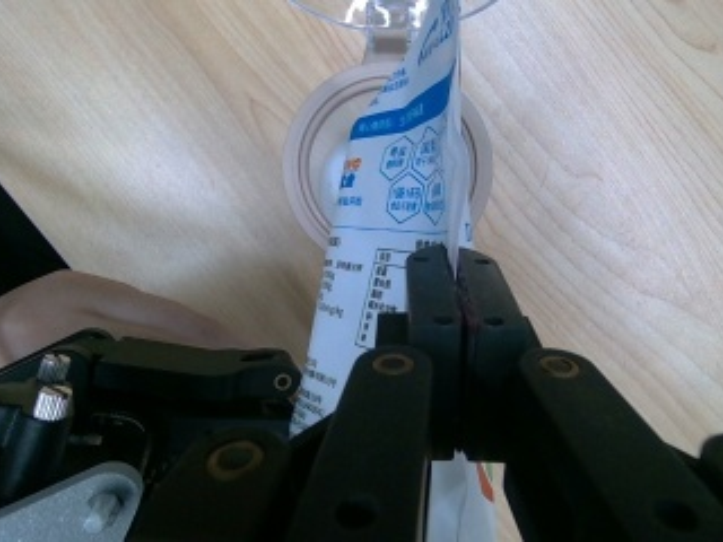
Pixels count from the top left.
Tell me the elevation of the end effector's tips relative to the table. around 16.7 cm
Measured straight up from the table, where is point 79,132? around 0.0 cm
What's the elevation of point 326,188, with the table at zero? around 9.1 cm
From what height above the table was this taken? around 27.8 cm
